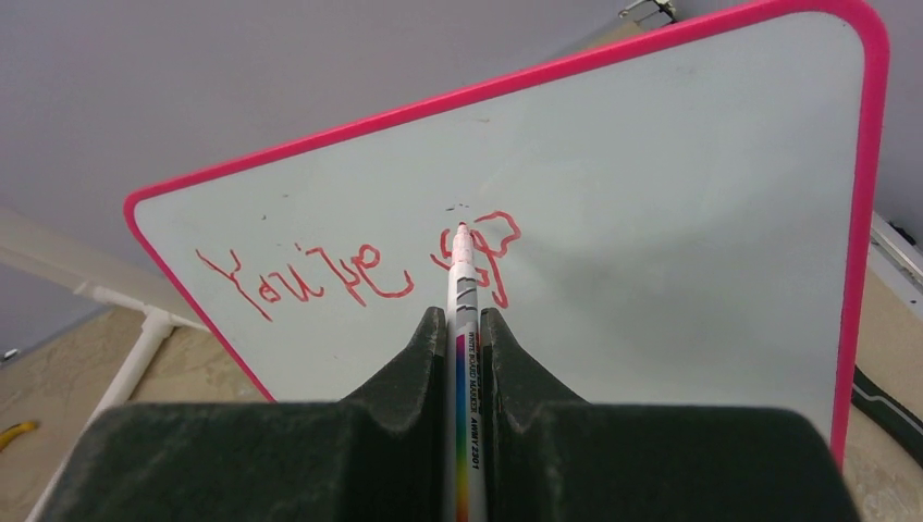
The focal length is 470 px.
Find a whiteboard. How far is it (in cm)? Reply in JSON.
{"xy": [652, 168], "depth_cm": 17.3}
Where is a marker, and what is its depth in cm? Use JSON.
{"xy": [466, 489], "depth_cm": 8.8}
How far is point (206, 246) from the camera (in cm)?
26.5
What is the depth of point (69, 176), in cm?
57.8
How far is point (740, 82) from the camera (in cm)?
15.0
